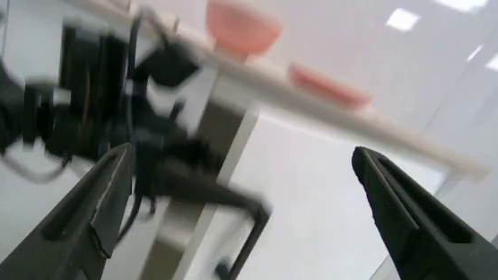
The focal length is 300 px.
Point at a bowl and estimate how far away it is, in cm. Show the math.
Location: (244, 30)
Opposite edges: (207, 15), (271, 44)
Size in the image = sqrt((271 - 207)**2 + (44 - 15)**2) = 70 px
Real size ~ 12.5 cm
Distance = focal length * real size / size in the image = 300 * 12.5 / 70 = 53.6 cm
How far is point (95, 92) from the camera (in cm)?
24.4
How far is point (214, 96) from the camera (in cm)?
48.9
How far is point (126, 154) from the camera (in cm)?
11.5
